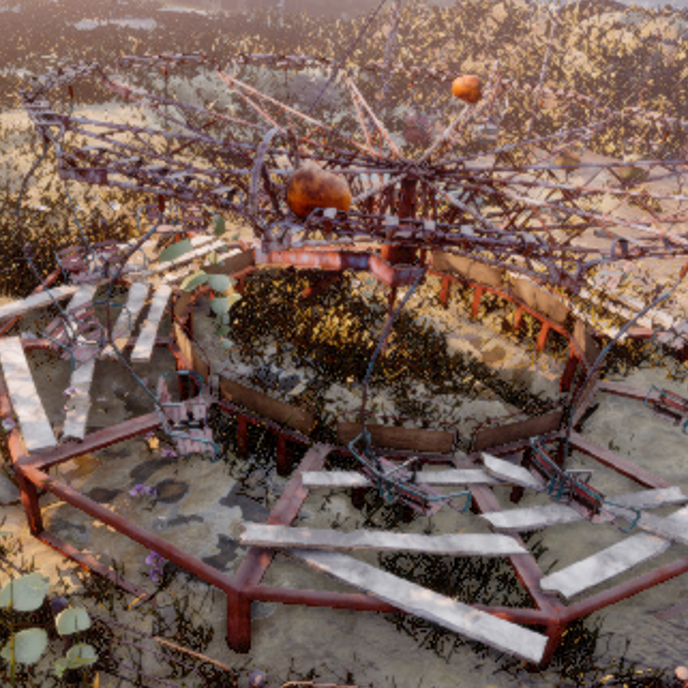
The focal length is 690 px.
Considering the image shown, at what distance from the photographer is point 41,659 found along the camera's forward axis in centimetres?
646

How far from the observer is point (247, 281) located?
14774 millimetres

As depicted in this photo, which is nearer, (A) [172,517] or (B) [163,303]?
(A) [172,517]

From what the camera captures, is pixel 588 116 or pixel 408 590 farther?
pixel 588 116

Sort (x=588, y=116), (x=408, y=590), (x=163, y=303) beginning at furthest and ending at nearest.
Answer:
(x=588, y=116) > (x=163, y=303) > (x=408, y=590)

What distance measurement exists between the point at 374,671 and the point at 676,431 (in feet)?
24.3

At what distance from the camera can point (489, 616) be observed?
628cm

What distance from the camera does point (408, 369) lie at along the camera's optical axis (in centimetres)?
1208

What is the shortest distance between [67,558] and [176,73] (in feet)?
88.4

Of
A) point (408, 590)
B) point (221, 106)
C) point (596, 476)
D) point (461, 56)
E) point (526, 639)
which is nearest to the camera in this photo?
point (526, 639)

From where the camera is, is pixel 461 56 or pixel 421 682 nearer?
pixel 421 682

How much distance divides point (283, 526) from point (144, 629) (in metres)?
1.89

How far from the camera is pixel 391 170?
10.1 m

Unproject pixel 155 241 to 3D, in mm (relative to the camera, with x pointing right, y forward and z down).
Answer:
(-3742, 14157, -1898)

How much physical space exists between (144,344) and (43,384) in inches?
85.9

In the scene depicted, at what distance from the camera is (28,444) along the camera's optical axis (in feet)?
26.1

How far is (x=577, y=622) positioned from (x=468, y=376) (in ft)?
17.5

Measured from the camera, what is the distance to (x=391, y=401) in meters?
11.2

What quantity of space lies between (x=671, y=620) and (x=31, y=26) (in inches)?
1542

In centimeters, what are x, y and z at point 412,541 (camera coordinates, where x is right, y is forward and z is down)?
(73, 706, 212)

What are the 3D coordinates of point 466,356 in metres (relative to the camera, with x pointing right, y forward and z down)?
(2.27, 12.98, 0.33)

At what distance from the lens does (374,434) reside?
8.54 m

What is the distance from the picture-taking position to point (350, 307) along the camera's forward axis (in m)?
13.2
